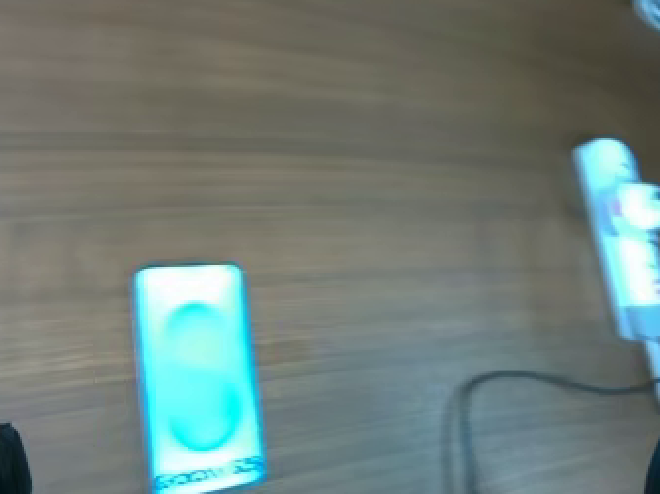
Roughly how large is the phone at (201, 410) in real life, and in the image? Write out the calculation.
Physical size ≈ 14.4 cm
Edge pixels: (184, 265), (211, 493)
Size in the image = √((211 - 184)² + (493 - 265)²) = 230 px
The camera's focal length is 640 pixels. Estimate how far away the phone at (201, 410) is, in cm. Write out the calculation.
Distance from the camera = focal length × physical size / size in the image = 640 × 14.4 / 230 = 40.1 cm
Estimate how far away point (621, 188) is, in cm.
61.5
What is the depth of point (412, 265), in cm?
52.4
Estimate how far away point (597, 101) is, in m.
0.712
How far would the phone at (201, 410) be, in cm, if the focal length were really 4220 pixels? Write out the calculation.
Distance from the camera = focal length × physical size / size in the image = 4220 × 14.4 / 230 = 264.2 cm
